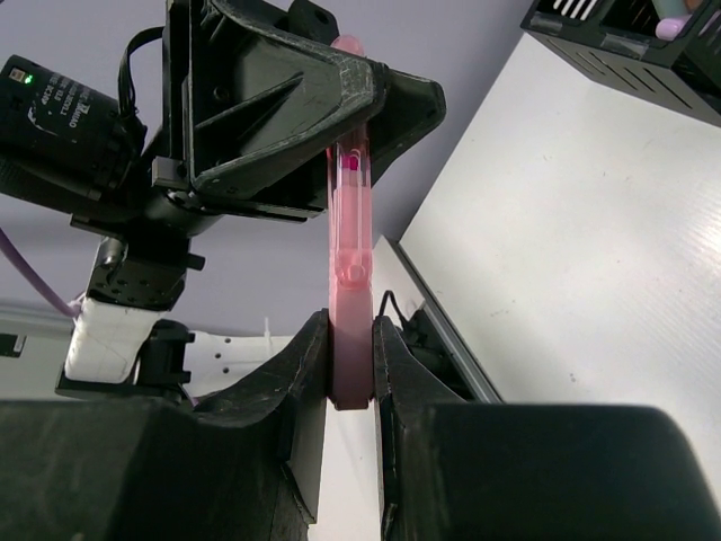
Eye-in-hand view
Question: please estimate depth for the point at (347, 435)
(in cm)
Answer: Roughly 4.3cm from the viewpoint.

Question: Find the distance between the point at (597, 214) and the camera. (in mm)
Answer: About 470mm.

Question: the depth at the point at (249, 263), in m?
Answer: 0.759m from the camera.

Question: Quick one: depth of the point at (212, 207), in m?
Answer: Close to 0.178m.

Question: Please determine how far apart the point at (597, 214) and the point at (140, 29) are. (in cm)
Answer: Somewhere around 56.8cm.

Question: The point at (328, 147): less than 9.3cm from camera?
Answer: no

